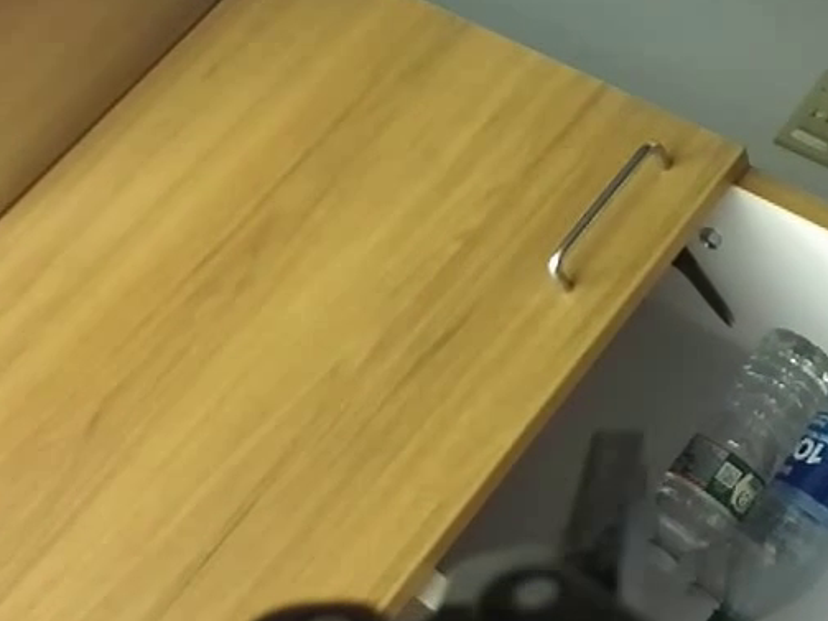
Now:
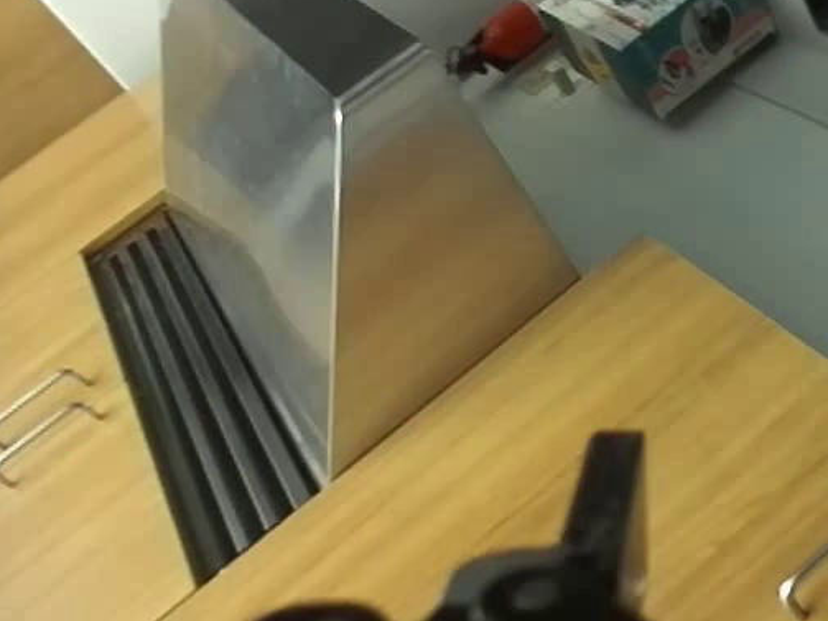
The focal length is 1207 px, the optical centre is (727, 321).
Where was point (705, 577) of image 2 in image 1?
[457, 271]
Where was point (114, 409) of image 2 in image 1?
out of view
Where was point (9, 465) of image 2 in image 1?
out of view
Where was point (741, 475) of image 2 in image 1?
[470, 170]
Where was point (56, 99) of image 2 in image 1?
out of view
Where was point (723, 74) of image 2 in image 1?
out of view
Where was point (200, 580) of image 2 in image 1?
out of view
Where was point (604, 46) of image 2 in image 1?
out of view
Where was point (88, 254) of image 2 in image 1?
out of view
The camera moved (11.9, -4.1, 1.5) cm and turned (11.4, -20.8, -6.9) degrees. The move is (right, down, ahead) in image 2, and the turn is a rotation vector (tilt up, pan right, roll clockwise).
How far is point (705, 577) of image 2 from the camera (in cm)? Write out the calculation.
Match in image 1: (457, 271)
Lens distortion: small
Corrected for the turn = (457, 271) rotated by (-11.4, 20.8, 6.9) degrees = (894, 508)
Shift in x = 894 - 705 = 189 px
Pixels from centre = 894 - 727 = 167 px
Depth = (focal length · move right - pixels from centre · move ahead) / shift = (1207 · 11.9 - 167 · 1.5) / 189 = (14363.3 - 250.5) / 189 = 14112.8 / 189 = 74.7 cm
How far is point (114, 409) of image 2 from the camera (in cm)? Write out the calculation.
Match in image 1: out of view, so can't triangulate
Estimated depth ≈ 121.2 cm
